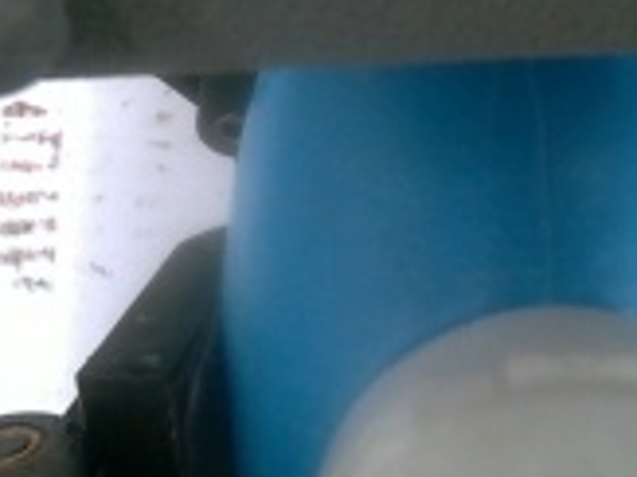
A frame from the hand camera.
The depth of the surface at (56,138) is 13 inches.
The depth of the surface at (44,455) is 3 inches.
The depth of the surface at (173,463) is 3 inches.
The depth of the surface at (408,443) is 2 inches.
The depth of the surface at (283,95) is 3 inches.
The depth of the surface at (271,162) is 3 inches.
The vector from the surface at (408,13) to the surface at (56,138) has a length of 12 inches.
